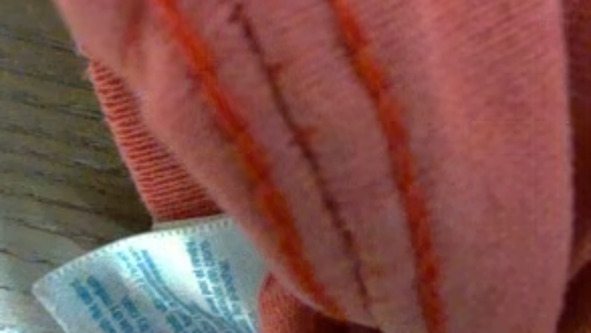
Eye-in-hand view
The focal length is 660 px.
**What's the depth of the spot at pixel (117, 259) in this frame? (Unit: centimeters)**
8.6 centimeters

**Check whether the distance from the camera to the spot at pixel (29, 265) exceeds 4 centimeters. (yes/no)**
Yes

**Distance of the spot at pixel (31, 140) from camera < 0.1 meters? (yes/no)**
Yes

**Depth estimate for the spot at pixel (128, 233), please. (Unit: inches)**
3.5 inches

